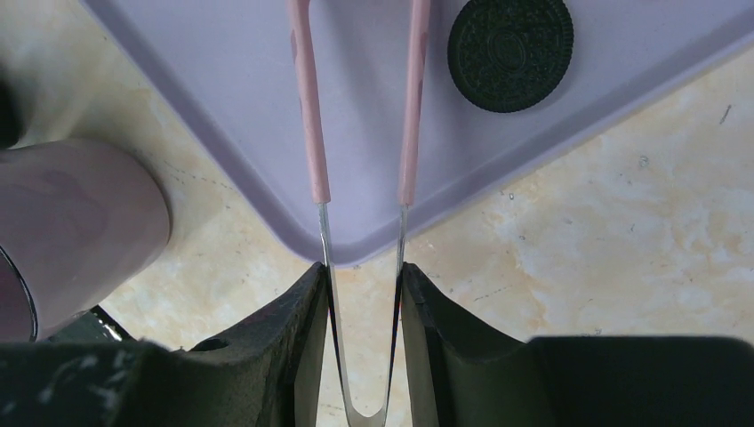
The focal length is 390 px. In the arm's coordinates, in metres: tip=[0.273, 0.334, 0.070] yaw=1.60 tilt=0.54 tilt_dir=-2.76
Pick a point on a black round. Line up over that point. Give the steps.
Black round: at (511, 35)
Going straight down, the gripper lands at: (389, 220)
Offset right in the picture ~ 0.047 m
Offset up in the picture ~ 0.085 m
Picture right, in the arm's axes = (cos(yaw), sin(yaw)) = (cos(1.60), sin(1.60)) = (-0.029, 1.000)
Picture up, in the arm's axes = (-sin(yaw), cos(yaw)) = (-1.000, -0.029)
Move = offset right * picture right + offset up * picture up = 0.047 * (-0.029, 1.000) + 0.085 * (-1.000, -0.029) = (-0.086, 0.045) m
Target = tip + move = (0.273, 0.334) + (-0.086, 0.045) = (0.187, 0.379) m
Distance to move = sqrt((-0.086)**2 + 0.045**2) = 0.097 m
Lined up already (within 0.02 m)? 0.097 >= 0.02, so no
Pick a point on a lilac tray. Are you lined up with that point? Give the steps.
Lilac tray: at (208, 48)
Going straight down, the gripper lands at: (389, 220)
Offset right in the picture ~ -0.088 m
Offset up in the picture ~ 0.081 m
Picture right, in the arm's axes = (cos(yaw), sin(yaw)) = (cos(1.60), sin(1.60)) = (-0.029, 1.000)
Picture up, in the arm's axes = (-sin(yaw), cos(yaw)) = (-1.000, -0.029)
Move = offset right * picture right + offset up * picture up = -0.088 * (-0.029, 1.000) + 0.081 * (-1.000, -0.029) = (-0.078, -0.090) m
Target = tip + move = (0.273, 0.334) + (-0.078, -0.090) = (0.195, 0.244) m
Distance to move = sqrt((-0.078)**2 + (-0.090)**2) = 0.119 m
Lined up (within 0.02 m)? 0.119 >= 0.02, so no
